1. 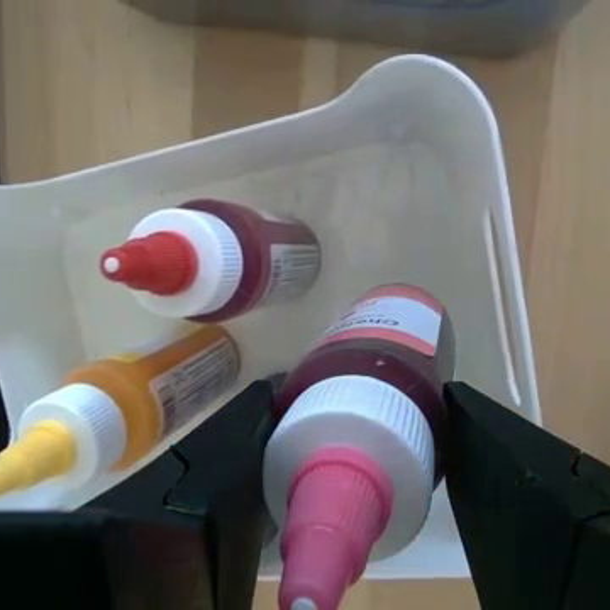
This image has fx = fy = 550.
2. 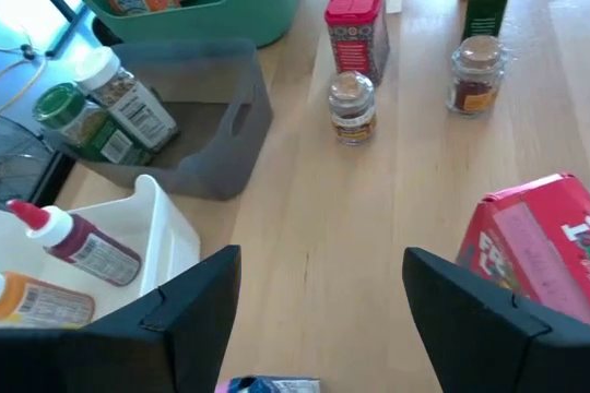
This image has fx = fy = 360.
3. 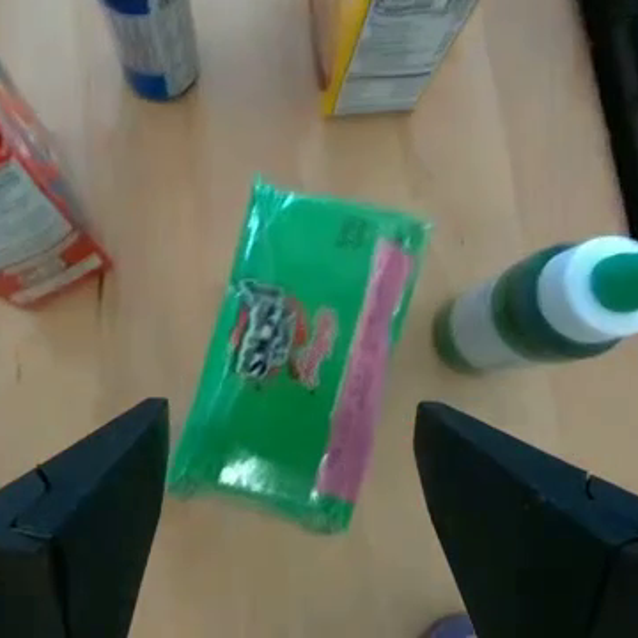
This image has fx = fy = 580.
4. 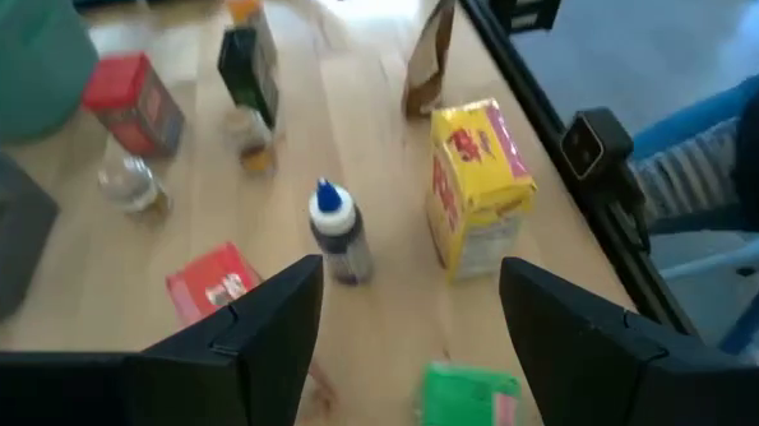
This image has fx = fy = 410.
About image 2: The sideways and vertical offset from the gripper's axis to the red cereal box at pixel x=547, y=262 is 0.086m to the right and 0.011m down.
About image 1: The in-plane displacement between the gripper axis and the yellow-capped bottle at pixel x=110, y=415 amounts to 0.065m to the left and 0.026m down.
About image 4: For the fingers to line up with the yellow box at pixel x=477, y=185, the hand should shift 0.046m to the right.
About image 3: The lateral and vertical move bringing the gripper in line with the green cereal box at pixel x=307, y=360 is 0.004m to the right and 0.009m up.
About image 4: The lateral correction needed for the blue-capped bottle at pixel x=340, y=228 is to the left.
